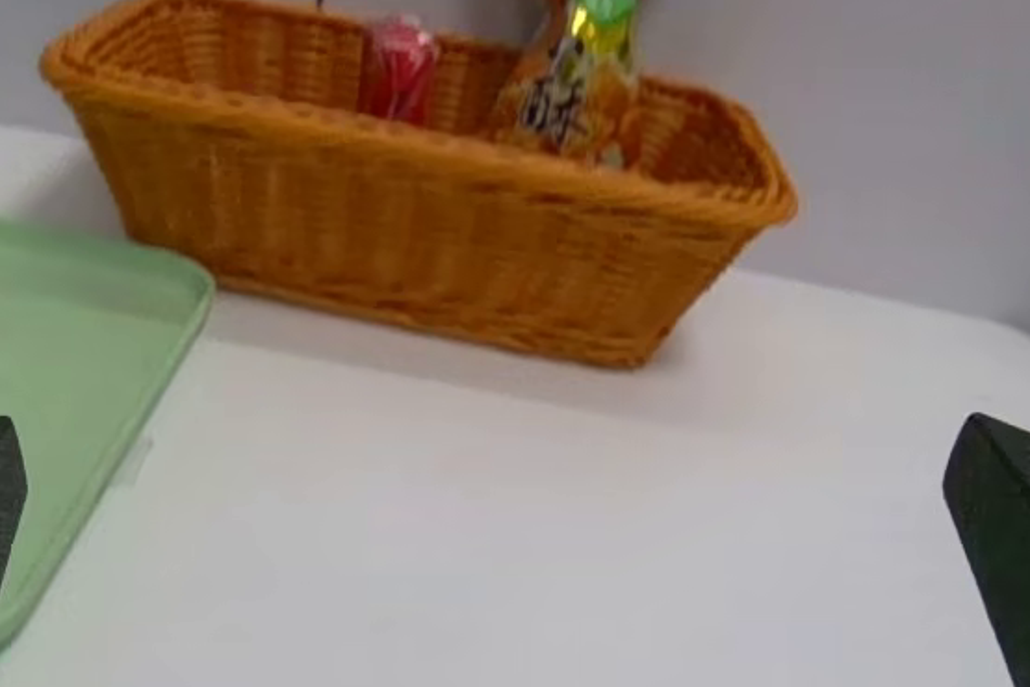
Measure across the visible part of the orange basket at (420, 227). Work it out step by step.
Actual size ~ 25.4 cm
Opposite edges: (68, 104), (742, 247)
Apparent size = sqrt((742 - 68)**2 + (247 - 104)**2) = 689 px
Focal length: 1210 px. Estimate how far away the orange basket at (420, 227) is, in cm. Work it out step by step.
Depth = focal length * actual size / apparent size = 1210 * 25.4 / 689 = 44.6 cm
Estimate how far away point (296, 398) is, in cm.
43.4
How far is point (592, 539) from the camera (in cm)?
38.6
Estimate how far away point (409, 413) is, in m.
0.437
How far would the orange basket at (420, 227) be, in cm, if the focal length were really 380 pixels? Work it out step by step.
Depth = focal length * actual size / apparent size = 380 * 25.4 / 689 = 14.0 cm
